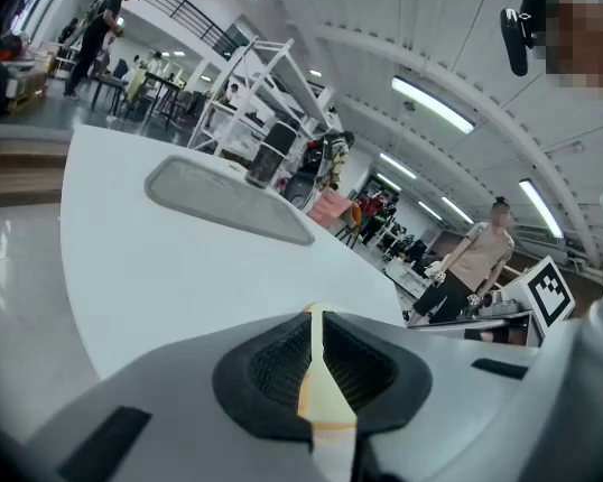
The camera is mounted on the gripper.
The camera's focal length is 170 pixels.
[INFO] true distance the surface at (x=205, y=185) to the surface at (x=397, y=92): 3359 mm.
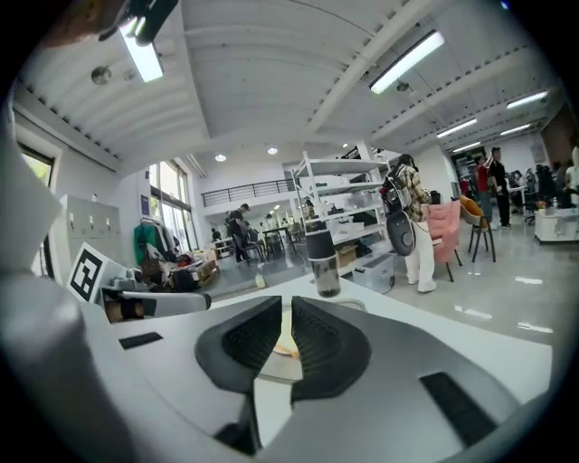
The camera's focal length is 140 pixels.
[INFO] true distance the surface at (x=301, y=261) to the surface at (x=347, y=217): 1327 mm.
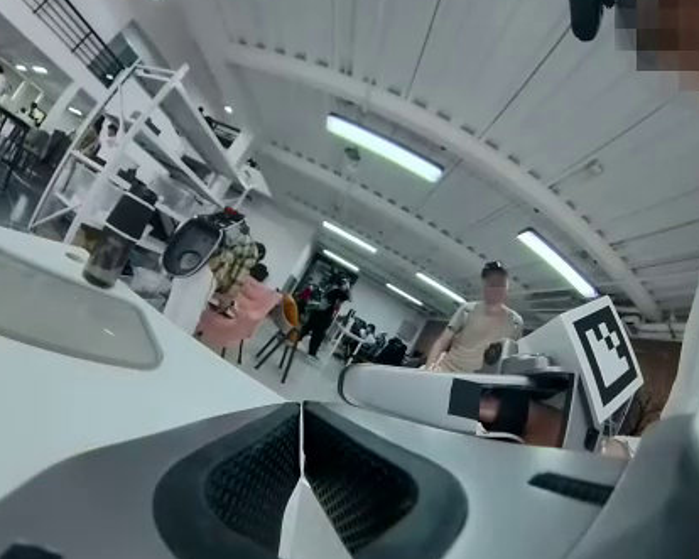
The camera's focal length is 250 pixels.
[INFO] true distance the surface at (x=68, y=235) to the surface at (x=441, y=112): 3090 mm.
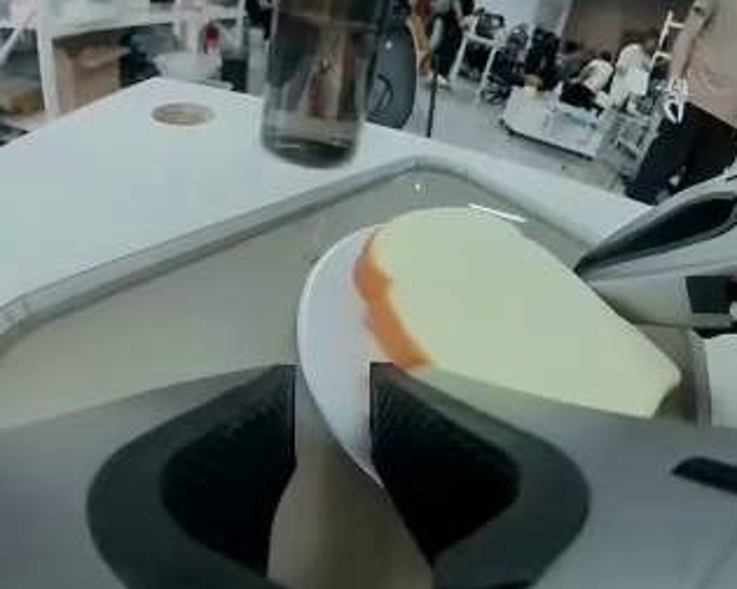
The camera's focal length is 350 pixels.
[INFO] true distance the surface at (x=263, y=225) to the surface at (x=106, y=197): 99 mm.
